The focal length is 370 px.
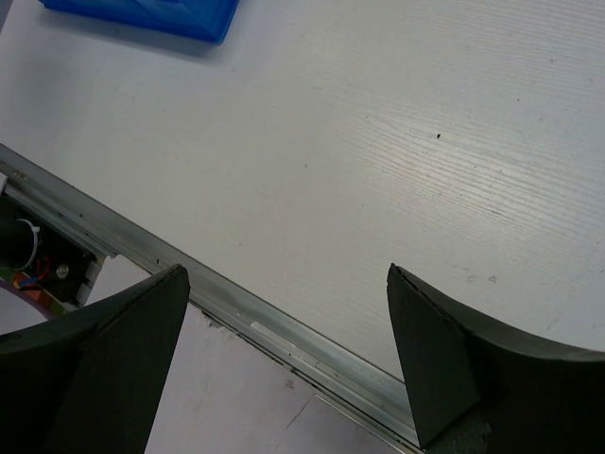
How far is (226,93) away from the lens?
400 mm

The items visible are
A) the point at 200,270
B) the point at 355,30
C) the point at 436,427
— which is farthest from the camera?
the point at 200,270

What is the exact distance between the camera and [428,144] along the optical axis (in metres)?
0.315

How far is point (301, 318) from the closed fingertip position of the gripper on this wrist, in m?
0.200

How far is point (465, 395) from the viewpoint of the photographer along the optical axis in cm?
7.8

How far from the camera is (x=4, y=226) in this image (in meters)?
0.422

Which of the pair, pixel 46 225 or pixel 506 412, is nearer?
pixel 506 412

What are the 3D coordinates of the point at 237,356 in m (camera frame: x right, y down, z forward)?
(-0.062, 0.118, 0.353)

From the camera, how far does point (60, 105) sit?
503mm

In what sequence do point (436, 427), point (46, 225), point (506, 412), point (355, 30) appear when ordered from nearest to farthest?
point (506, 412) < point (436, 427) < point (355, 30) < point (46, 225)

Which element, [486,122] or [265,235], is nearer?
[486,122]

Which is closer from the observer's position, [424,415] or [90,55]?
[424,415]

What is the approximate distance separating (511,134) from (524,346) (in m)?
0.273

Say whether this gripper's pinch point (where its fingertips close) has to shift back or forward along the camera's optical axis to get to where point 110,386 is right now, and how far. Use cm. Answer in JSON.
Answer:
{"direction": "back", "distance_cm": 6.0}

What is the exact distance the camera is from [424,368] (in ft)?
0.339

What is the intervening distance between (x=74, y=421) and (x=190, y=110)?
0.391m

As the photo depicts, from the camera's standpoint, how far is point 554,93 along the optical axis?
0.933 ft

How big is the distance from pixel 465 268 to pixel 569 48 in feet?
0.616

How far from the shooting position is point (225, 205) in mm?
384

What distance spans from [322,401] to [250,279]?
13.0 cm

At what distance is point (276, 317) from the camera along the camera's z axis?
1.156 feet

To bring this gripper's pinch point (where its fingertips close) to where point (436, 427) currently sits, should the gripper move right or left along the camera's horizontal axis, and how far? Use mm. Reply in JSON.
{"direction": "right", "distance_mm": 41}

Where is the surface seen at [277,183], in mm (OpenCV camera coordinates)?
(-25, -48, 364)

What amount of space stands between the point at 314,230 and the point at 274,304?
7.9 centimetres

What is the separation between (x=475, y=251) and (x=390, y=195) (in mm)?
82

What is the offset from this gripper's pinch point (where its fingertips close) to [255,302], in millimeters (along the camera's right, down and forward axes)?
(-40, 51, 213)

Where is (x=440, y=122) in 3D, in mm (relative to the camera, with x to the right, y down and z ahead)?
(117, -94, 313)
